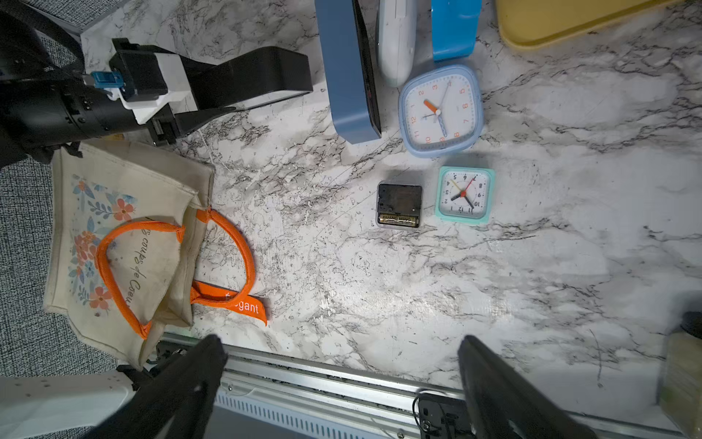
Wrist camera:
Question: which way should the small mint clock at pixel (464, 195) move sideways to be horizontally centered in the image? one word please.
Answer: left

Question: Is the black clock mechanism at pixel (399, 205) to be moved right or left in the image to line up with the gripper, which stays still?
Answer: left

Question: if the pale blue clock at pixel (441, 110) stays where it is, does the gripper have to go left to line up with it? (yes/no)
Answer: no

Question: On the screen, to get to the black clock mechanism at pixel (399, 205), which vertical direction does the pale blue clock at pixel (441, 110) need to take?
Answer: down

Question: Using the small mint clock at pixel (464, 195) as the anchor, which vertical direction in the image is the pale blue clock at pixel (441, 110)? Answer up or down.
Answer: up

